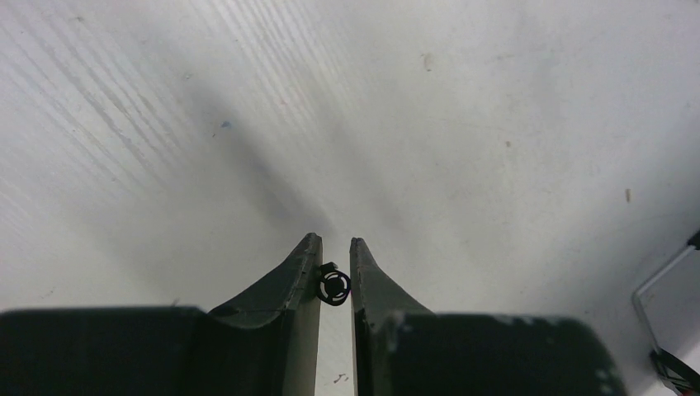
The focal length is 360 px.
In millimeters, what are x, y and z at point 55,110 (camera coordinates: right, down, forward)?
(-110, -34, 132)

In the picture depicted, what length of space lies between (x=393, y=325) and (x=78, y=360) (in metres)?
0.03

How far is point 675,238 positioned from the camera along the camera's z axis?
293 millimetres

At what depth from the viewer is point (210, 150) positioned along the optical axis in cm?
15.5

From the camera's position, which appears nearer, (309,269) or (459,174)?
(309,269)

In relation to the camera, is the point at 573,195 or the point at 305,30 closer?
the point at 305,30

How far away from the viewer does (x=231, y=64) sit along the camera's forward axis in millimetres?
146

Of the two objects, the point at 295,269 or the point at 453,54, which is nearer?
the point at 295,269

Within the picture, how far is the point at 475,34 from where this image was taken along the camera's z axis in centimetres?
17.5

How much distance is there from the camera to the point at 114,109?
138mm

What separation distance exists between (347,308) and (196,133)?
12.6cm

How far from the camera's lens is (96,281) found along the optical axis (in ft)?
0.52

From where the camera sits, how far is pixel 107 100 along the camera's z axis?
13.6 cm

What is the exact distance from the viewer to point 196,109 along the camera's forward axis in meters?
0.15

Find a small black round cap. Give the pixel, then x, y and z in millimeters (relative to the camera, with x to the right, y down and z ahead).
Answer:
[335,286], at (-5, 32, 135)

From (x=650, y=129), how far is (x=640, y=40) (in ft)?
0.21

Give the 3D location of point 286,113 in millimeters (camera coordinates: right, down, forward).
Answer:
(-27, -40, 159)

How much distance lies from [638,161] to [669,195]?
5.5 cm
